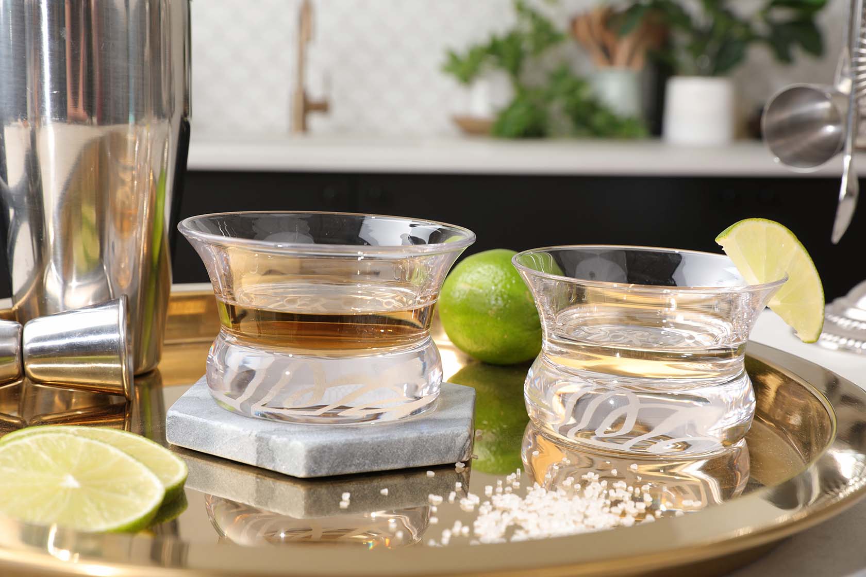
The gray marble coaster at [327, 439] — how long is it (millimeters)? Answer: 95 millimeters.
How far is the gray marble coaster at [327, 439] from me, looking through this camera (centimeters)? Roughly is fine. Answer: 41 centimeters.
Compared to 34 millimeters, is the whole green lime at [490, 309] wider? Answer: Yes.
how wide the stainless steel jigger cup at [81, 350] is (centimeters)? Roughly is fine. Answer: 4 centimeters.
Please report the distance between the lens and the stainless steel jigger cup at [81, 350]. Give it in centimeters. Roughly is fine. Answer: 47 centimeters.
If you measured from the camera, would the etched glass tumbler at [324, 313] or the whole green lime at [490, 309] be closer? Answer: The etched glass tumbler.
